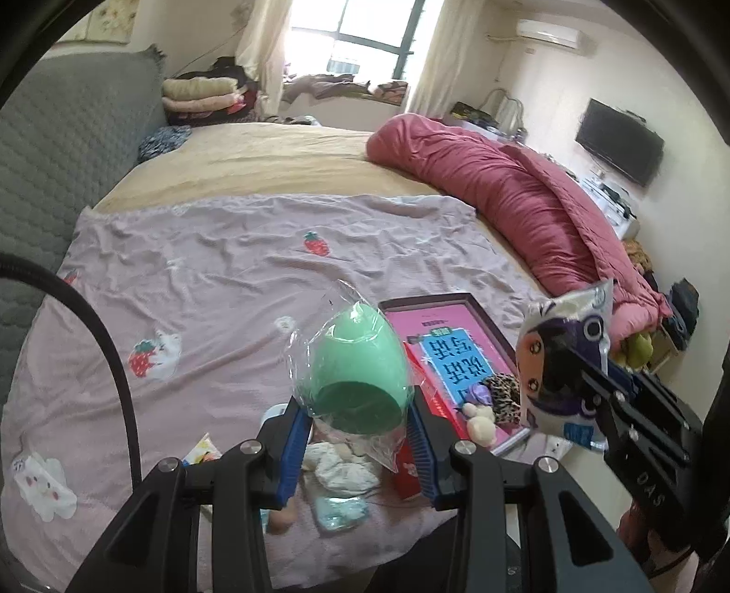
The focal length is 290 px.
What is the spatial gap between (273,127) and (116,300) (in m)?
1.437

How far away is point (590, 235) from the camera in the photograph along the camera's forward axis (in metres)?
0.612

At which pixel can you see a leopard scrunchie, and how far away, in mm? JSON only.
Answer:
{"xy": [503, 392], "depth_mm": 397}

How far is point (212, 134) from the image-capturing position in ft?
3.900

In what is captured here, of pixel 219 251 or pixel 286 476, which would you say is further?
pixel 219 251

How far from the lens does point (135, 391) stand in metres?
0.281

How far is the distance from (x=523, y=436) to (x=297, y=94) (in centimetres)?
306.3

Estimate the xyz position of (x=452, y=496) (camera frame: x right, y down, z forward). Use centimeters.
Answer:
(2.4, 5.4, 6.1)

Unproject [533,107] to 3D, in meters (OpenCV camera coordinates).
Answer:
(1.778, -2.046, 2.143)

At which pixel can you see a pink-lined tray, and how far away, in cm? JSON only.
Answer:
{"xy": [461, 313], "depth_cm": 56.1}

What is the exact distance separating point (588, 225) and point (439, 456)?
87.7 centimetres

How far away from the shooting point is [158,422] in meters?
0.267

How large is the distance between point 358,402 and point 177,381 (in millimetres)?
336

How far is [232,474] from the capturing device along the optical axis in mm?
60

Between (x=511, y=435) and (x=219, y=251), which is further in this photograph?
(x=219, y=251)

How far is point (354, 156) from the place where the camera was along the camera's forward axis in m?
1.198

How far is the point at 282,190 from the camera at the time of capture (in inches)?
30.96

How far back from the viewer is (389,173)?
112.5cm
